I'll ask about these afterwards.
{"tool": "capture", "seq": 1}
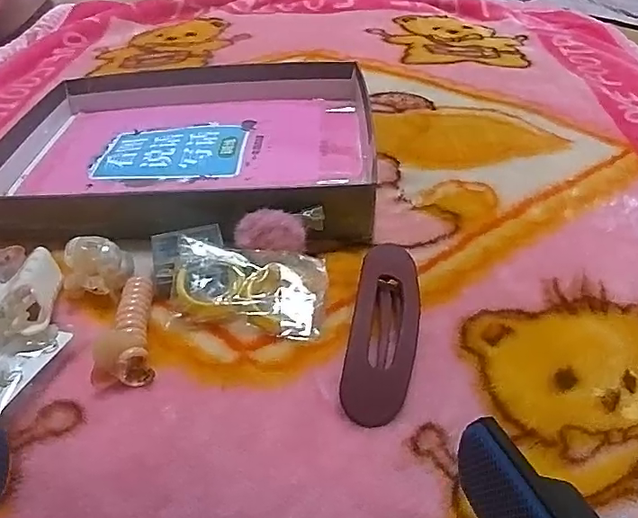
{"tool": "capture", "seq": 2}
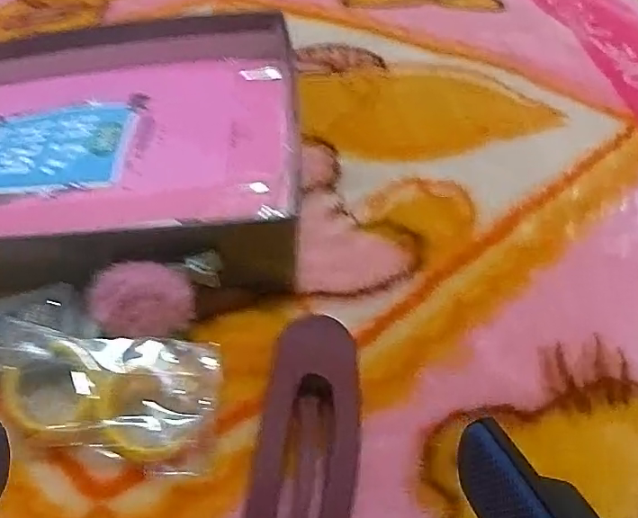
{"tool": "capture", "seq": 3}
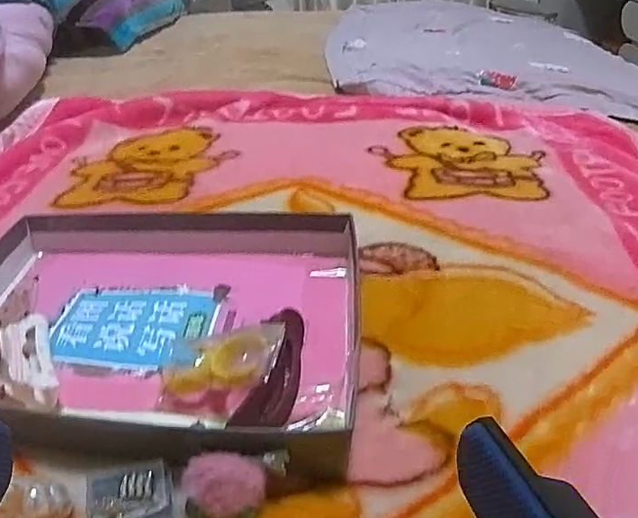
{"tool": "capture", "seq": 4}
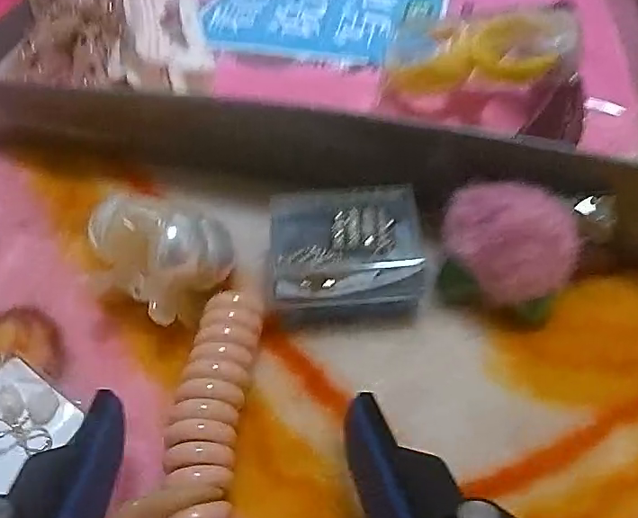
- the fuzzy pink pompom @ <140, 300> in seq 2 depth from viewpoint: 20.1 cm
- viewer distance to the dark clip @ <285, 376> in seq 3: 32.3 cm
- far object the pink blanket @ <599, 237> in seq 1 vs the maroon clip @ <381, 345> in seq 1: the pink blanket
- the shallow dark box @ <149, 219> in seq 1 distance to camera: 34.0 cm
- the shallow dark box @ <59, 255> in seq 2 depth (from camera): 21.2 cm
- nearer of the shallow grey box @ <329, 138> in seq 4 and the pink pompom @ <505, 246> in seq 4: the pink pompom
